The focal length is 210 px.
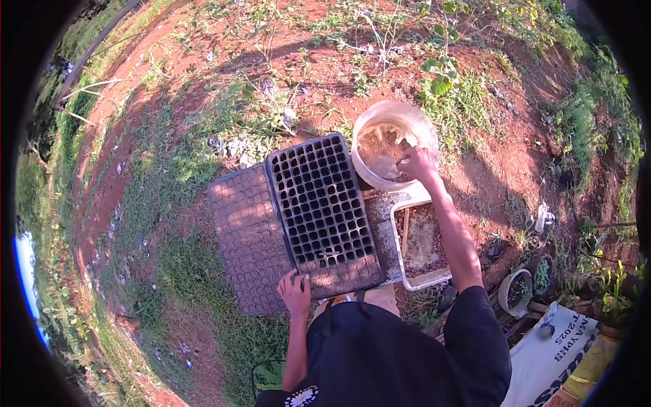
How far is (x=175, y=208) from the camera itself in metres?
1.630

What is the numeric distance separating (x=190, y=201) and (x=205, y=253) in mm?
559

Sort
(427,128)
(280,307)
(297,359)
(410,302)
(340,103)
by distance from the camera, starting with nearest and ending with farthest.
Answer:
(297,359), (427,128), (280,307), (410,302), (340,103)

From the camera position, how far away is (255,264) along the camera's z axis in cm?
68.0

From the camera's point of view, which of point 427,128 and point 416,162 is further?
point 427,128

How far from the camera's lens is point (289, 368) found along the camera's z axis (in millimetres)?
397

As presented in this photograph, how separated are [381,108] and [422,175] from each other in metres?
0.253

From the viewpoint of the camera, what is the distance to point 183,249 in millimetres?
1443

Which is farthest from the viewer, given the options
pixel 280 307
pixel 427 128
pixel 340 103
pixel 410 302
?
pixel 340 103

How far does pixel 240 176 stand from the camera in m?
0.699

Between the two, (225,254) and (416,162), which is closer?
(416,162)

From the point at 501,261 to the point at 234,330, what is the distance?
88.66 inches

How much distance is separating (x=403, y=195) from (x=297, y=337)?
1.866ft

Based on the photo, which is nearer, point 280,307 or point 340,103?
point 280,307

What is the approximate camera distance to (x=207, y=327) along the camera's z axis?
1.491m

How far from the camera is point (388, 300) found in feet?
1.914

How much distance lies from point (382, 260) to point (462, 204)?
3.536 ft

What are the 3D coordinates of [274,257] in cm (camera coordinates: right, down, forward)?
(-20.1, 18.0, 67.4)

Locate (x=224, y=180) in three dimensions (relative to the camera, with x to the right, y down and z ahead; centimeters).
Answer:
(-41.3, -9.3, 70.5)

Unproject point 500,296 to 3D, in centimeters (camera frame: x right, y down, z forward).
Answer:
(118.0, 64.4, 100.9)

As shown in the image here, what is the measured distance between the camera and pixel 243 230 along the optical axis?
689mm

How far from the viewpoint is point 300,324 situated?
0.529 meters

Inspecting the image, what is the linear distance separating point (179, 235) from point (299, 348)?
5.645ft
